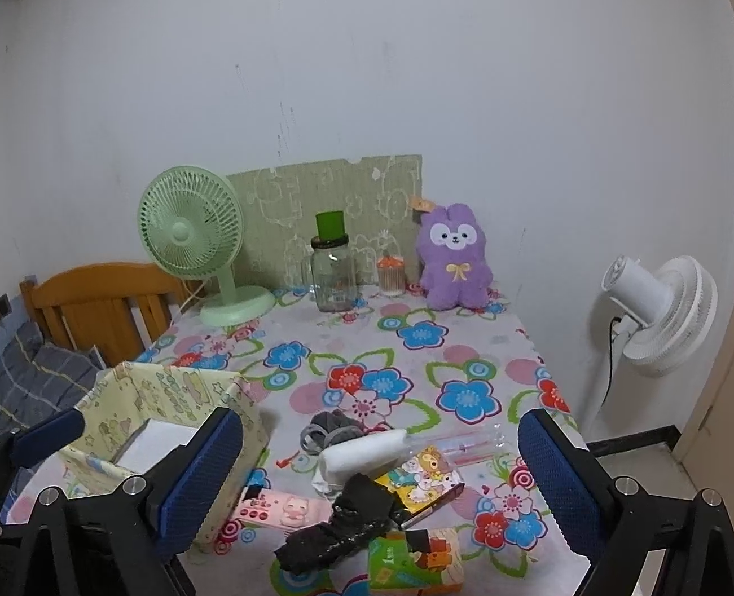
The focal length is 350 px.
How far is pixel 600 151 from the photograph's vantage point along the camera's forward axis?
609mm

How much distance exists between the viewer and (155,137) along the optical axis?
0.689 meters

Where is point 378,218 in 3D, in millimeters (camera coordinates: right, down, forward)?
(25, -172, 739)

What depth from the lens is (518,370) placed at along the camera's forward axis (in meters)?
0.448

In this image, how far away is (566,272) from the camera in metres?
0.735

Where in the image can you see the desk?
[496,322]

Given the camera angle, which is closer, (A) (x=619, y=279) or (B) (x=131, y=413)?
(B) (x=131, y=413)

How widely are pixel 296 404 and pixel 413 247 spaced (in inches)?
17.97

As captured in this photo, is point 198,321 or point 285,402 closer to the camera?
point 285,402

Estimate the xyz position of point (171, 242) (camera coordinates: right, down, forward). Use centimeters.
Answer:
(-34.6, -10.1, 54.1)

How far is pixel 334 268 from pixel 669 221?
2.834 feet

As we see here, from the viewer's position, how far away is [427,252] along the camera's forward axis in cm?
65.8

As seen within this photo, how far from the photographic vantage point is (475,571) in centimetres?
20.4

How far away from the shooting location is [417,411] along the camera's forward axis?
39.6cm

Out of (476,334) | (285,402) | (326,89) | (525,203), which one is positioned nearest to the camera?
(285,402)

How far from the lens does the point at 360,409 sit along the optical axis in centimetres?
40.9

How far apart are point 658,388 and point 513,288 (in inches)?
28.79

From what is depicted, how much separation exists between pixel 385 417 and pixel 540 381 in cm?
21.7
